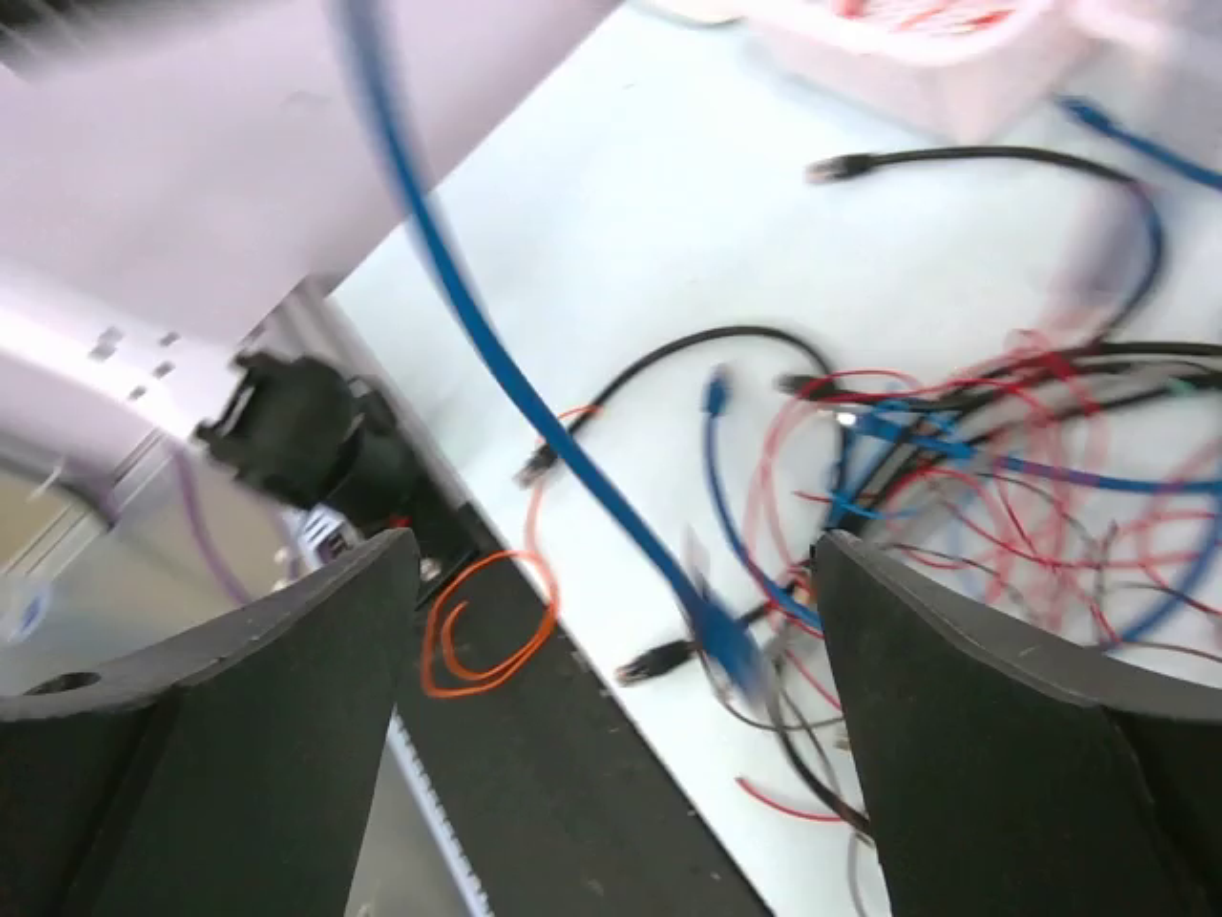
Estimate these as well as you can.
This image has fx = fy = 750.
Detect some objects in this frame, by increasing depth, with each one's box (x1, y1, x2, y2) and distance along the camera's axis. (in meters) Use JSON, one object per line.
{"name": "white plastic bin", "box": [745, 0, 1092, 143], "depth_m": 0.378}
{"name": "blue ethernet cable", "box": [1056, 96, 1222, 191], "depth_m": 0.418}
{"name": "blue ethernet cable", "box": [703, 367, 821, 630], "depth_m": 0.461}
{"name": "black ethernet cable", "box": [516, 325, 832, 487], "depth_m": 0.488}

